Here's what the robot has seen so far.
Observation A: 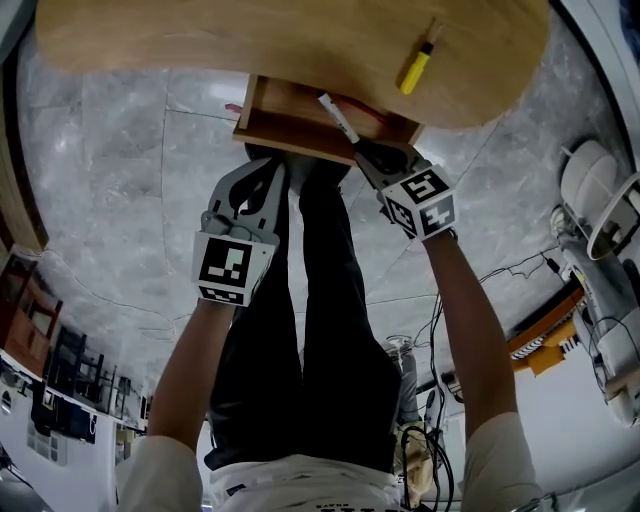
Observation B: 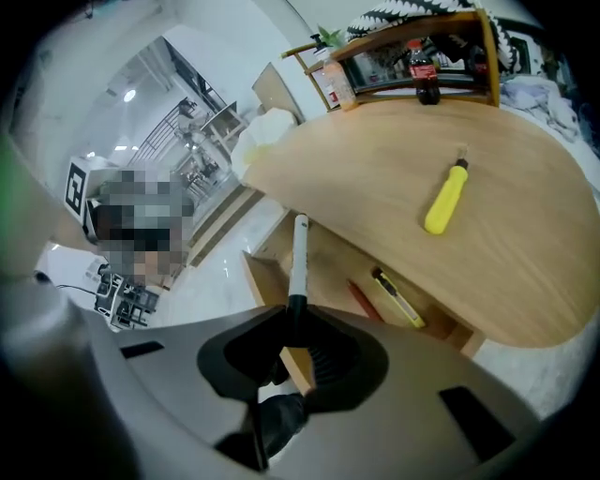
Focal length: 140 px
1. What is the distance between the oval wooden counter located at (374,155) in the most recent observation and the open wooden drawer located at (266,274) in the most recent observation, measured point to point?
roughly 0.291m
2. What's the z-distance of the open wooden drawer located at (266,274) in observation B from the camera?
The camera is 0.285m from the open wooden drawer located at (266,274) in observation B.
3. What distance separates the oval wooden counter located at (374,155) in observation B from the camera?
I'd estimate 0.189m.
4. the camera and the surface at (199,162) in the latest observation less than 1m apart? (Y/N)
N
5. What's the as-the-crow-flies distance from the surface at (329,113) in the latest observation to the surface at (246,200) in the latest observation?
The distance is about 1.180m.
